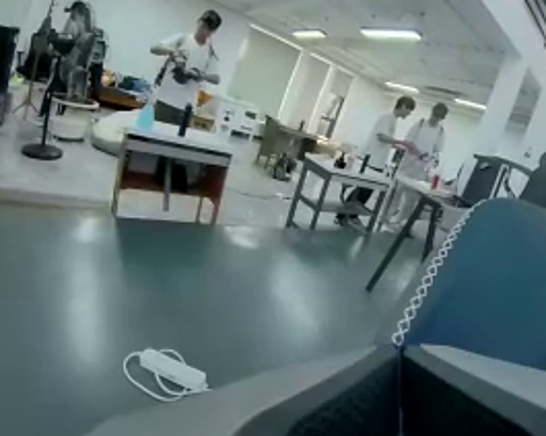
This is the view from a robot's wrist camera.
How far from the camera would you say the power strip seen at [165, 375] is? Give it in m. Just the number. 0.91
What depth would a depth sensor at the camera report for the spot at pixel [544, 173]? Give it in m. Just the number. 1.26
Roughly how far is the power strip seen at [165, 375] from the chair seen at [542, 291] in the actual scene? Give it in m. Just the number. 0.98
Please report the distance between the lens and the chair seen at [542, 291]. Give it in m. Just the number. 0.21
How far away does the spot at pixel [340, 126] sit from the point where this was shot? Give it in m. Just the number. 6.37
